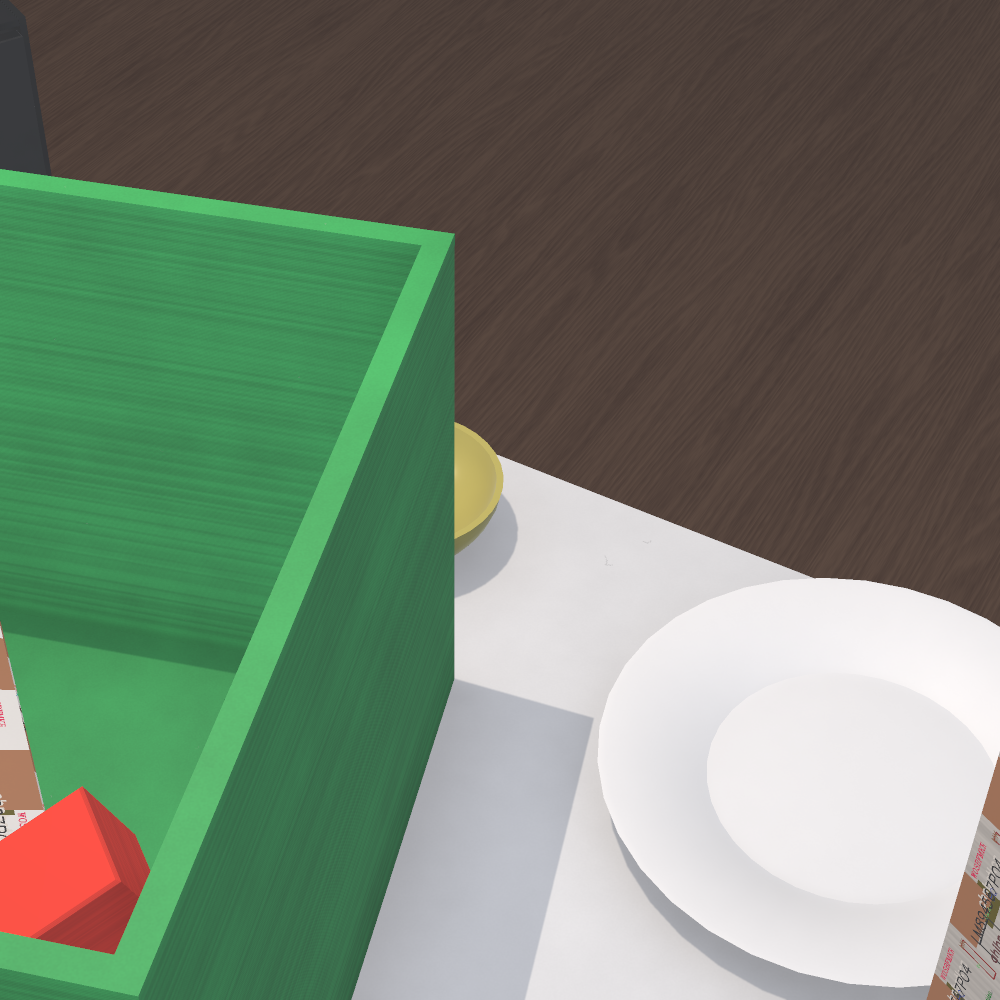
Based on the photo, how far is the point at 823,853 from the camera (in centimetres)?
72.8

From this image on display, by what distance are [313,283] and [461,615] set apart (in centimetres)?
20.7

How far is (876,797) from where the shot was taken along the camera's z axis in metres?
0.748

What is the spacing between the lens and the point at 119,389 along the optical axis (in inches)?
28.13

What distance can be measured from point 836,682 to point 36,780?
324 millimetres

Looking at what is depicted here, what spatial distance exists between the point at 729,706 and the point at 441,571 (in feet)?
0.455

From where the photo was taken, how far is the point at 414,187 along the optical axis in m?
2.727

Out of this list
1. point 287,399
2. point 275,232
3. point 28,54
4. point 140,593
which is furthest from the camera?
point 28,54

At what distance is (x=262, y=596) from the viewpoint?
773 millimetres

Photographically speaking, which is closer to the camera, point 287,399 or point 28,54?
point 287,399

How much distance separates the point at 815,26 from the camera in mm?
3078

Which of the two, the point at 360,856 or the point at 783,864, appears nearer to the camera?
the point at 360,856

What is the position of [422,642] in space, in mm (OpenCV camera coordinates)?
(-28, 52, 709)

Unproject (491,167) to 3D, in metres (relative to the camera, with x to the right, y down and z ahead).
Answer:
(-0.012, -0.473, 2.767)

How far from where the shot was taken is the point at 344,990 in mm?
668

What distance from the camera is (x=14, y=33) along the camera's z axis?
148.4cm

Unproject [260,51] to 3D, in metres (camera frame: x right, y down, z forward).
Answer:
(-0.369, -0.691, 2.993)

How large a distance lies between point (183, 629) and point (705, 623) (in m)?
0.214

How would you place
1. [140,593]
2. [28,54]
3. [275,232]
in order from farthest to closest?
[28,54] > [140,593] > [275,232]

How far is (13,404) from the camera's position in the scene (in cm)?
73.2

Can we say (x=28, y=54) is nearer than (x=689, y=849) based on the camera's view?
No

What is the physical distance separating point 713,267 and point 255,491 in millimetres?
1927

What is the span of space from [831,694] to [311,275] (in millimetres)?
282
